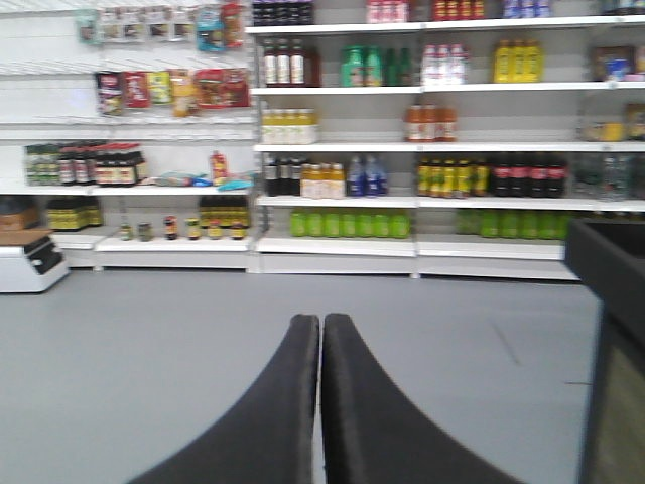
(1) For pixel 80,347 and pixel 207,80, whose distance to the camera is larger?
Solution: pixel 207,80
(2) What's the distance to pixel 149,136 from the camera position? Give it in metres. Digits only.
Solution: 3.10
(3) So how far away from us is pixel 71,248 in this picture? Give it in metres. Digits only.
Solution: 2.90
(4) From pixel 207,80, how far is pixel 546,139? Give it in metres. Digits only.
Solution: 1.97
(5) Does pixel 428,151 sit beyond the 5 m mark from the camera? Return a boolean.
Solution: False
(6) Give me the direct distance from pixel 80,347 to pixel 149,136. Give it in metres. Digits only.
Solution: 1.47
